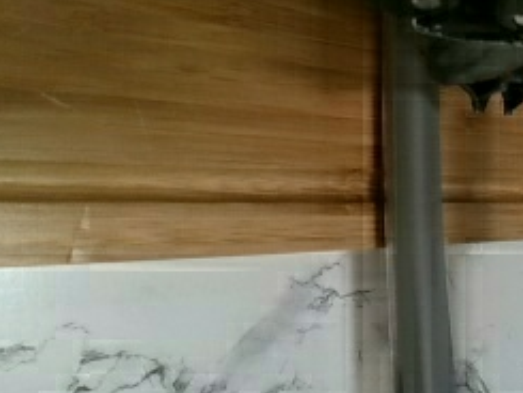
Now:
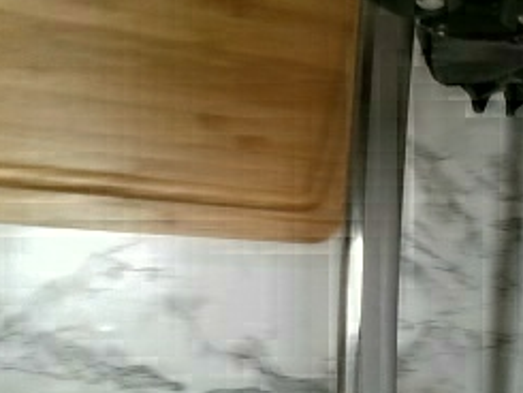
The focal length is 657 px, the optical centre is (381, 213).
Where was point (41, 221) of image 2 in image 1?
[269, 245]
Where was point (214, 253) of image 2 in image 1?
hidden
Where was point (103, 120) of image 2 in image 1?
[330, 95]
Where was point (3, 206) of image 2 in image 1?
[220, 229]
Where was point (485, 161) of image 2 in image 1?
out of view
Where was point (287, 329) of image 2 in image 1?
[496, 344]
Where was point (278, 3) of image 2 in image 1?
out of view
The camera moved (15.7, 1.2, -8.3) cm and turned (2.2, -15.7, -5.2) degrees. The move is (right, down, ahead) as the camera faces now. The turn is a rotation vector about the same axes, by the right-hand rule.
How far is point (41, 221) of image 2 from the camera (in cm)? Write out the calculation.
Match in image 1: (269, 245)
Lens distortion: small
Corrected for the turn = (269, 245) rotated by (-2.2, 15.7, 5.2) degrees = (446, 268)
Disparity in x = 446 - 41 = 405 px
Pixels from centre = 446 - 381 = 65 px
Depth = (focal length * move right - pixels from centre * move ahead) / disparity = (657 * 15.7 - 65 * (-8.3)) / 405 = (10314.9 - (-539.5)) / 405 = 10854.4 / 405 = 26.8 cm
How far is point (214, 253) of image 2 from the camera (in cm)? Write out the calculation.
Match in image 1: hidden, so can't triangulate
Depth by eye ~ 31.1 cm
